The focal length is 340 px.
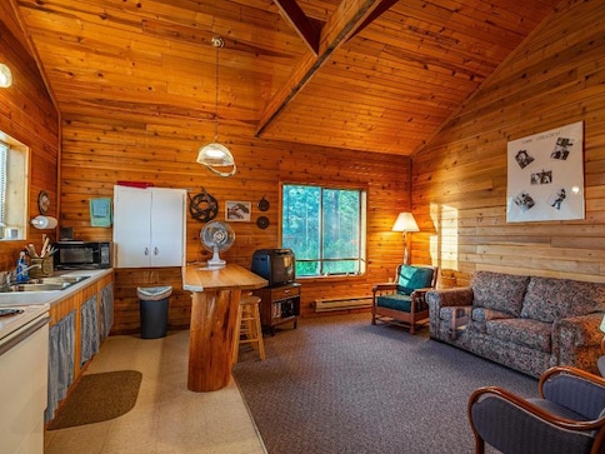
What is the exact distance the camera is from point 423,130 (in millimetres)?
5421

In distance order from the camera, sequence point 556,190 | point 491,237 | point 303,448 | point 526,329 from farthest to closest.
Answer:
1. point 491,237
2. point 556,190
3. point 526,329
4. point 303,448

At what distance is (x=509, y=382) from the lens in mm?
3007

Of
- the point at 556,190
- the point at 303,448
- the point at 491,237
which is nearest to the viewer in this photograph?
the point at 303,448

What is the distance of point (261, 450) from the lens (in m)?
2.02

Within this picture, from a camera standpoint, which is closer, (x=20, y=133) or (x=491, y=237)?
(x=20, y=133)

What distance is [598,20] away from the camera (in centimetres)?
346

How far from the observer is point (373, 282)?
228 inches

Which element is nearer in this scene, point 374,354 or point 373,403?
point 373,403

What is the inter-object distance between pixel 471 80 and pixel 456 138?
30.9 inches

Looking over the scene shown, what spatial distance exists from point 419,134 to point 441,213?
131 cm

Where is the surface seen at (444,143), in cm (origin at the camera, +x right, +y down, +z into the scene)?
(219, -128, 531)

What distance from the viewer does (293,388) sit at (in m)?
2.84

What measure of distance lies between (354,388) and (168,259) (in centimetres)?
289

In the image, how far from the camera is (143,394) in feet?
8.91

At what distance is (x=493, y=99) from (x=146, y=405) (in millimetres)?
5152

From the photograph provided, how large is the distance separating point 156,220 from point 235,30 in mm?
2445

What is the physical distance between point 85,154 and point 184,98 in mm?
1433

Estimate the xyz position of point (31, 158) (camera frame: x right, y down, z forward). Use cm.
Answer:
(-269, -68, 340)

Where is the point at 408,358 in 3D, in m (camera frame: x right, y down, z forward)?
(1.11, 1.38, 3.53)

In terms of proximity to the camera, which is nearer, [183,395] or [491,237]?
[183,395]

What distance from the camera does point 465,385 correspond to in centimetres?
290

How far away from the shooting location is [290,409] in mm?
2491
